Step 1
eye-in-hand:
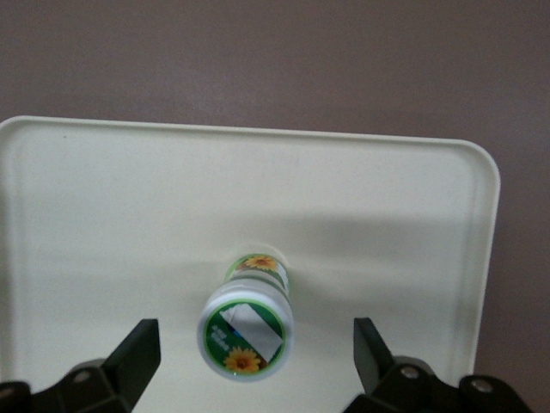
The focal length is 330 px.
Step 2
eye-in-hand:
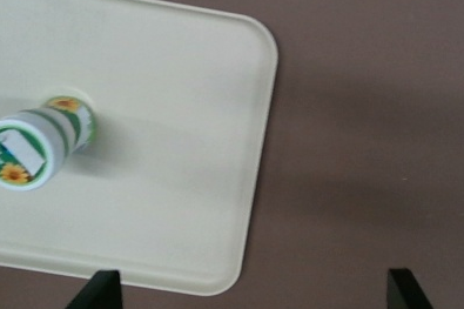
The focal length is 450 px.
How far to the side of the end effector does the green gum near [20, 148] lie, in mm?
Left 176 mm

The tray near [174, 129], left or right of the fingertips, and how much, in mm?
Left 90 mm

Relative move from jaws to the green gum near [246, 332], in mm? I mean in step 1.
Left 8 mm, then down 17 mm, then forward 23 mm

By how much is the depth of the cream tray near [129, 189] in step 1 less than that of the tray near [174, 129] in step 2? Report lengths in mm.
143 mm

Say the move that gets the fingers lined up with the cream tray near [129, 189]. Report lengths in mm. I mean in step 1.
Left 108 mm, then up 53 mm

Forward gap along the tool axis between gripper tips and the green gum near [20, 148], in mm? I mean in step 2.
161 mm

